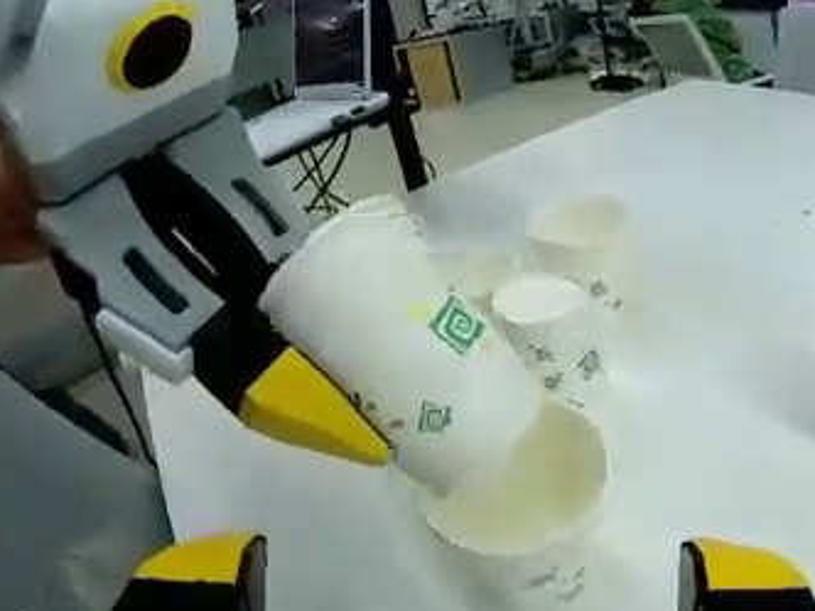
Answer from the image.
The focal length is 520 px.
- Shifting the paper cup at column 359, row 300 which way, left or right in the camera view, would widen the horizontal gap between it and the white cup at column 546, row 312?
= left
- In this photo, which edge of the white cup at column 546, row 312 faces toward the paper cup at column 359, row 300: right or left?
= left
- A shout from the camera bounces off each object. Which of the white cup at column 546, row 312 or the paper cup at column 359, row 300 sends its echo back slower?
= the white cup
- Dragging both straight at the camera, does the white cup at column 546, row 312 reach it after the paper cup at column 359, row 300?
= yes
